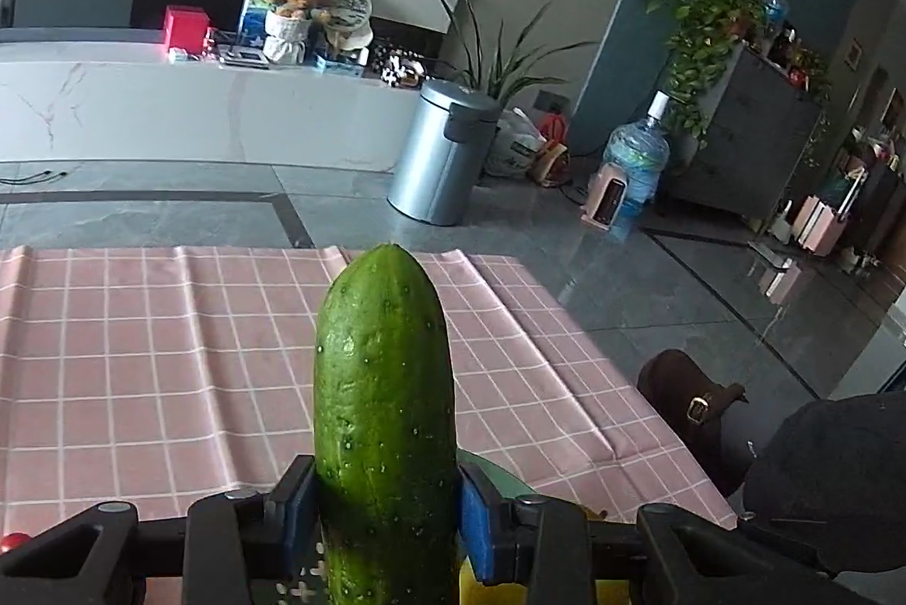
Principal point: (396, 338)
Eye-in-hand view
Camera-frame coordinates of the cucumber (x right, y down, z forward), in centimetres?
[-0.2, 1.0, 12.3]

